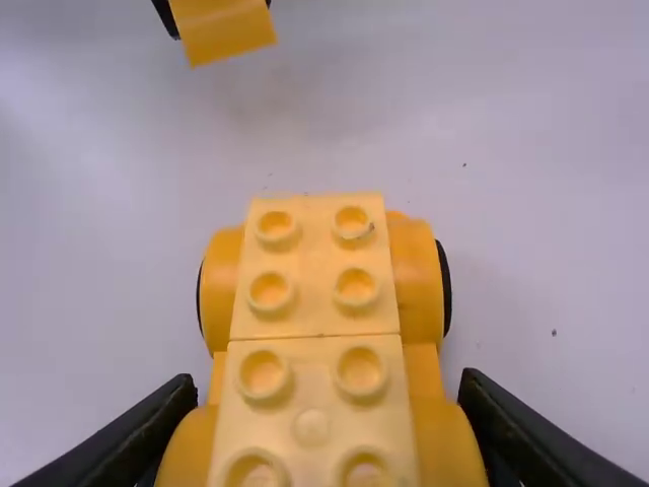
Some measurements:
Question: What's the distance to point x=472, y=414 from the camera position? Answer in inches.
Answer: Roughly 3.4 in.

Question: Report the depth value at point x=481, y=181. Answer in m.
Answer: Roughly 0.148 m.

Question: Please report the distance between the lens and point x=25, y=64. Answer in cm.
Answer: Roughly 24.0 cm.

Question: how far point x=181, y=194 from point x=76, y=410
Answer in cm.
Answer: Roughly 8.3 cm.

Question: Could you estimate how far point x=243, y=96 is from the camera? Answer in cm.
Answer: Roughly 19.6 cm.

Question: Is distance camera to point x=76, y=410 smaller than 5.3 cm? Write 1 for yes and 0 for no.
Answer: 0

